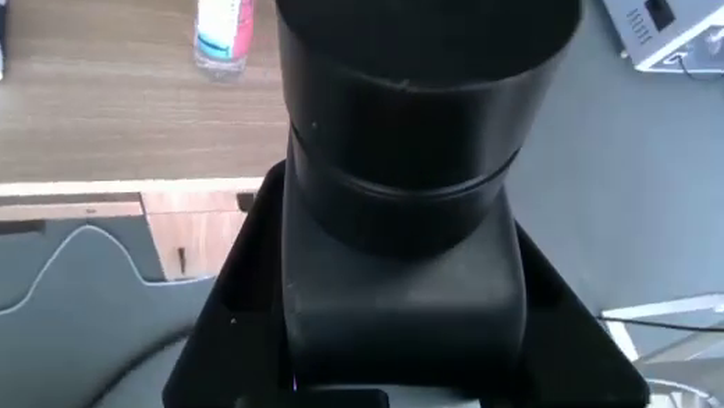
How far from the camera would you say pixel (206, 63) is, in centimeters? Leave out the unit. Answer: 48.6
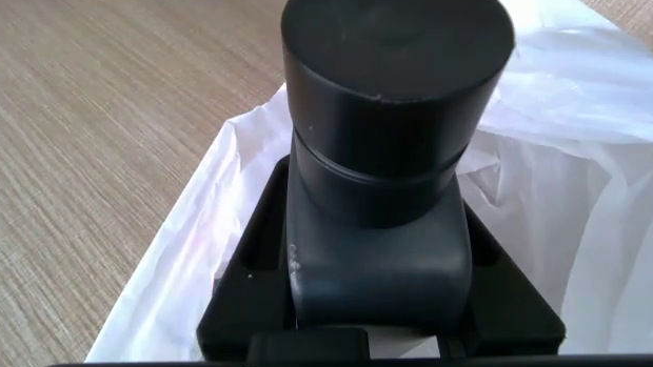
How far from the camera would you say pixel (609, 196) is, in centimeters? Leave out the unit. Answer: 25.4
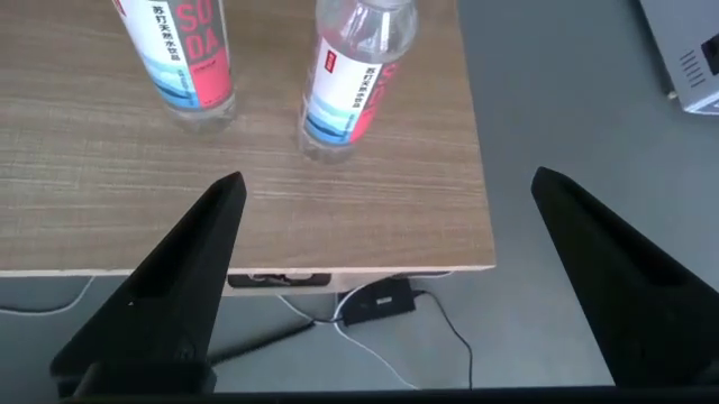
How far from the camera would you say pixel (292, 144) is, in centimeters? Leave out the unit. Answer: 33.8
